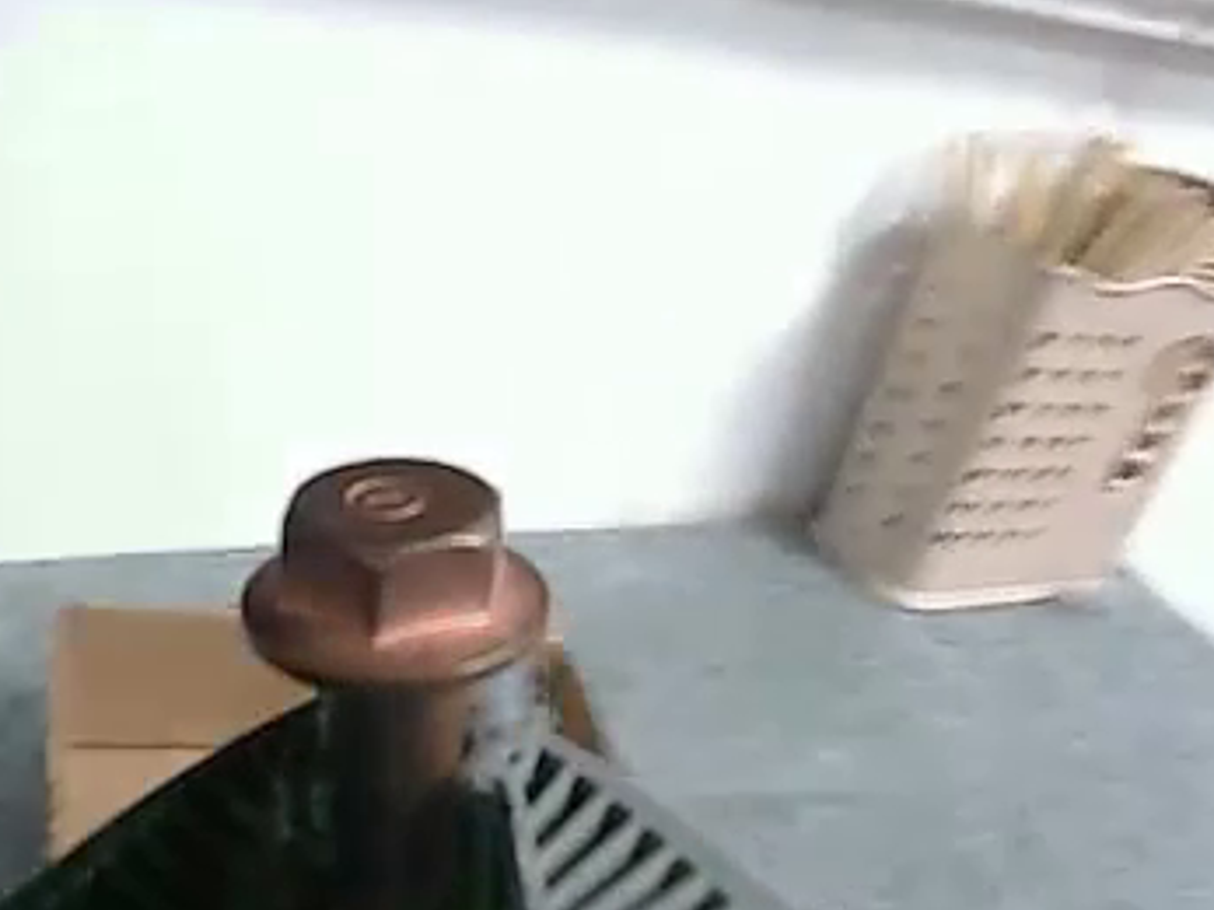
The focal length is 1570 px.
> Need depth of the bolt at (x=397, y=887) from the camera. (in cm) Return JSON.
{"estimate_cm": 11.4}
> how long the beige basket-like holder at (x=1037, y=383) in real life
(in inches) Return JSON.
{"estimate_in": 8.3}
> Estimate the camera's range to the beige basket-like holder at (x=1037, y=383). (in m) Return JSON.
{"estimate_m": 0.628}
